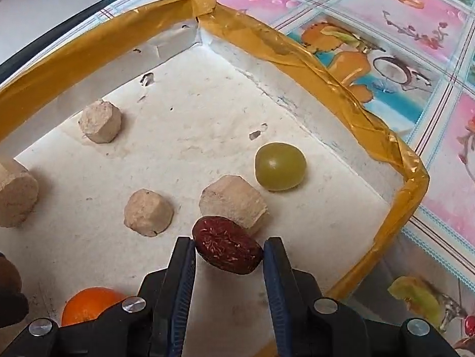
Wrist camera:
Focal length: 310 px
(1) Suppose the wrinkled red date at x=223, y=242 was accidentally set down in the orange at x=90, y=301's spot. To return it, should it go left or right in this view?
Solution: Right
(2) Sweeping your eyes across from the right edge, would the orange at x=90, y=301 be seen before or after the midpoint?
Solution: After
